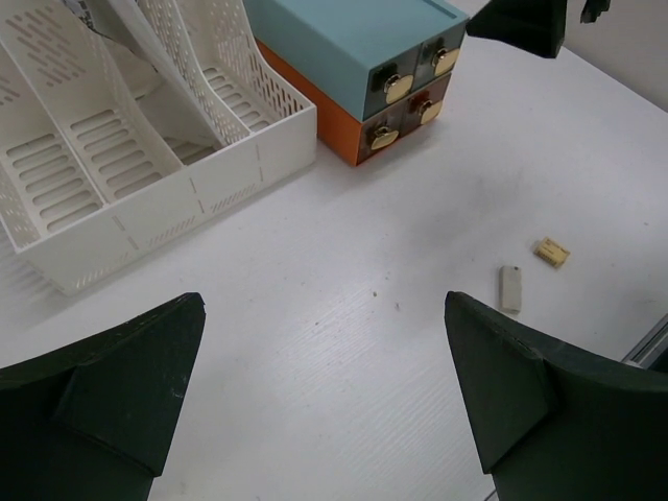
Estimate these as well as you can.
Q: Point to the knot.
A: knot not visible
Q: Do you see a small pale grey block anywhere?
A: yes
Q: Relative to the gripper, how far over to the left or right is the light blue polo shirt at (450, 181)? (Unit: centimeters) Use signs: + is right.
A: light blue polo shirt not visible
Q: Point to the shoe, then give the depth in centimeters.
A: shoe not visible
